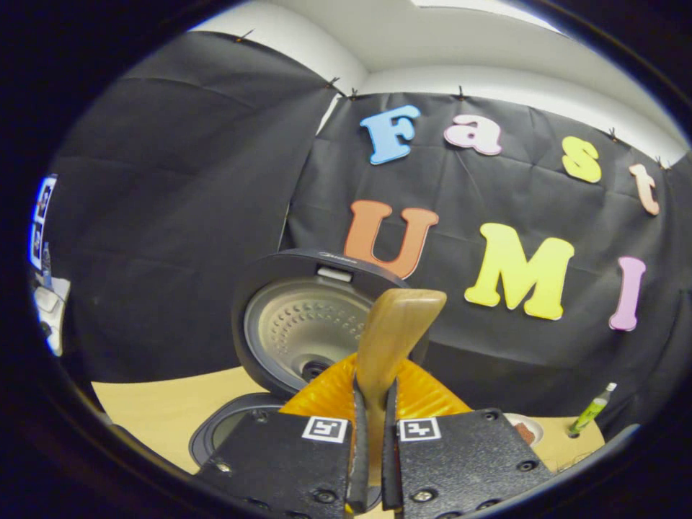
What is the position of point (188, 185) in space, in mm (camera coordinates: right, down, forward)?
(-667, -347, 749)

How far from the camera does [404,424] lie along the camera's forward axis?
0.195 feet

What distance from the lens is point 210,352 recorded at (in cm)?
82.9

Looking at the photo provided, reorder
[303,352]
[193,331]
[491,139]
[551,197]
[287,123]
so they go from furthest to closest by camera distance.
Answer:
[287,123] > [193,331] > [491,139] > [551,197] > [303,352]

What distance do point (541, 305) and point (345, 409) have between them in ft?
2.56

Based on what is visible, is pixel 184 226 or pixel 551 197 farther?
pixel 184 226

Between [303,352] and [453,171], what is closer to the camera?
[303,352]

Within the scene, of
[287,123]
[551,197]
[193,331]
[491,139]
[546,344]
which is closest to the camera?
[546,344]

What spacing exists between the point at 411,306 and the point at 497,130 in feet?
3.50

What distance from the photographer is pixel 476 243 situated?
0.68 metres

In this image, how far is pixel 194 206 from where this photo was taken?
78.7 centimetres

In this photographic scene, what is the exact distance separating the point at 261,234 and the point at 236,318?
2.324 feet

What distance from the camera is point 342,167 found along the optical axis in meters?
0.90

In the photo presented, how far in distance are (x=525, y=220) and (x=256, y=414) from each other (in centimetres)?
88.2

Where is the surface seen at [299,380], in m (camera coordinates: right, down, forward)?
(-0.066, 0.181, 0.263)

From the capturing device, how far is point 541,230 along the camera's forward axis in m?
0.58

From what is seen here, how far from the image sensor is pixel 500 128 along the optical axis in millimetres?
672

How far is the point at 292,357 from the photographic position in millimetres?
260

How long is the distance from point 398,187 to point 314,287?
0.71 m

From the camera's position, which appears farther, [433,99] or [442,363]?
[433,99]

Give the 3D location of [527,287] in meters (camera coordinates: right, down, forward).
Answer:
(0.583, 0.103, 0.575)

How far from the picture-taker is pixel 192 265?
79.8cm

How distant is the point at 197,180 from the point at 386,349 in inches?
40.76
